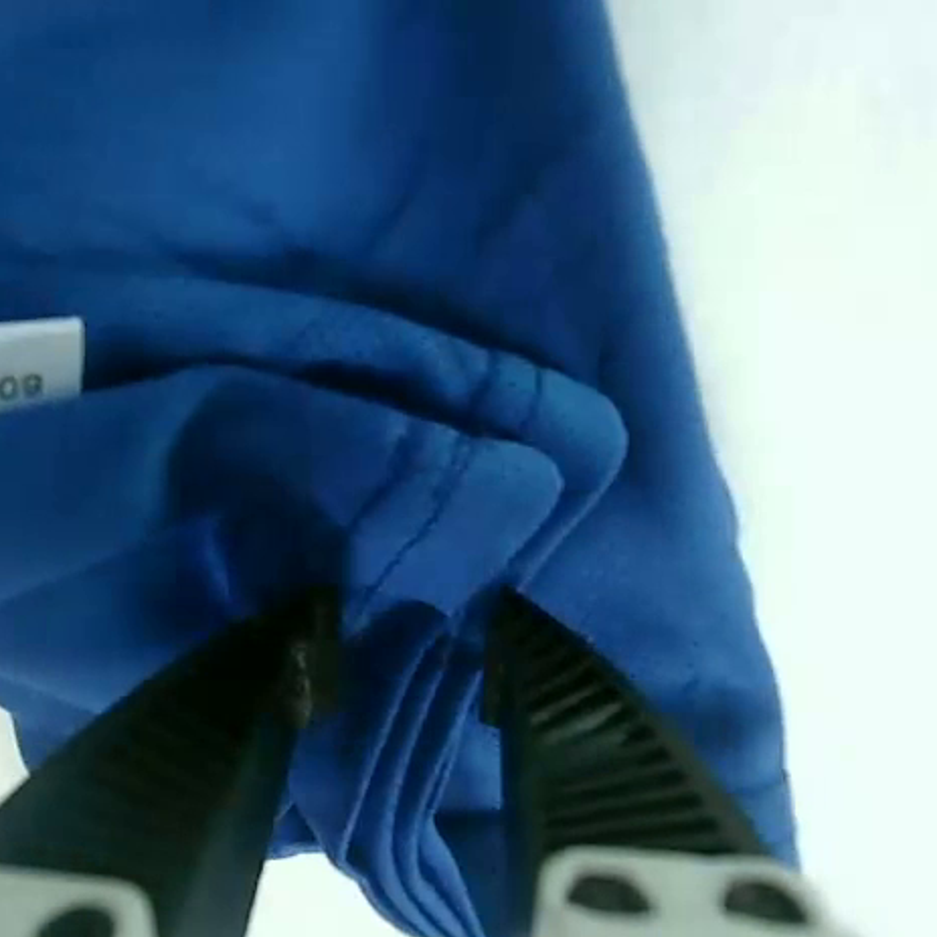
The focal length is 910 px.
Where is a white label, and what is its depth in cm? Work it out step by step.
Pixel: (9, 369)
Edges: (6, 323), (16, 406)
Size in pixels = √((16 − 6)² + (406 − 323)²) = 84 px
Real size ≈ 1.2 cm
Distance = focal length × real size ÷ size in pixels = 910 × 1.2 ÷ 84 = 13.0 cm
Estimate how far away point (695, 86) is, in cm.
12.8
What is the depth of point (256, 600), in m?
0.14
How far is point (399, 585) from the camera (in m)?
0.14
